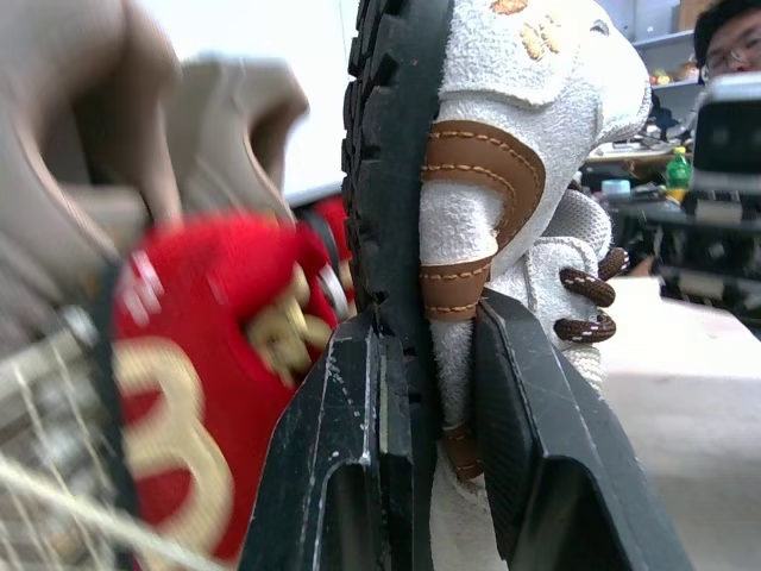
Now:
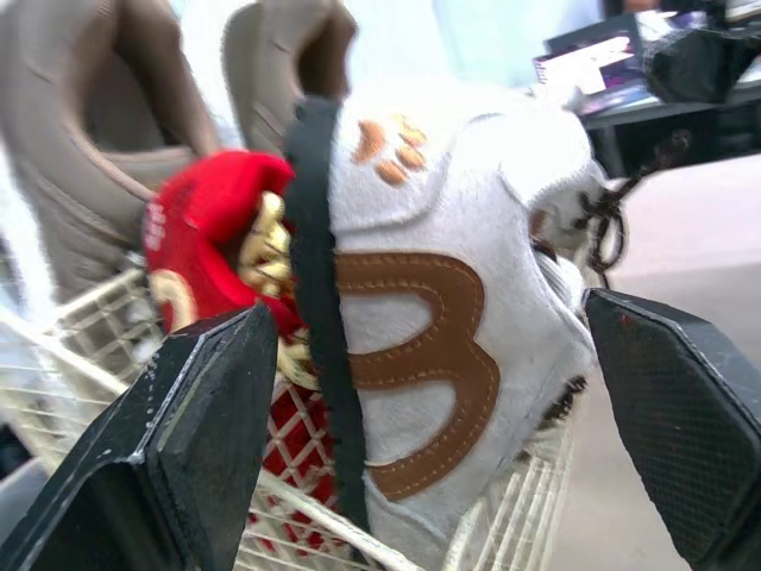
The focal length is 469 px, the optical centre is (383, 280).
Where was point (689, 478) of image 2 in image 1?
on the gripper
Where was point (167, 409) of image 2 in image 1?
on the gripper
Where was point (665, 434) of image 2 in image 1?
on the gripper
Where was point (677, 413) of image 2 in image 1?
on the gripper
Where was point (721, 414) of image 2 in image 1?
on the gripper
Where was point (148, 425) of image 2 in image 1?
on the gripper
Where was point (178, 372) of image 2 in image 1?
on the gripper
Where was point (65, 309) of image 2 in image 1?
out of view
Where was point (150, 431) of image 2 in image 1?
on the gripper
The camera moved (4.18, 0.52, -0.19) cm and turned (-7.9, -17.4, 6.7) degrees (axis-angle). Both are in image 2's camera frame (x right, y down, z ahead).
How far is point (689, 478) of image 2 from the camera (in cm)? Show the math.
In image 1: it moves with the camera, so can't triangulate
Estimated depth ≈ 6.8 cm
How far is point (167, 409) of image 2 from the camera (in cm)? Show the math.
In image 1: it moves with the camera, so can't triangulate
Estimated depth ≈ 6.1 cm
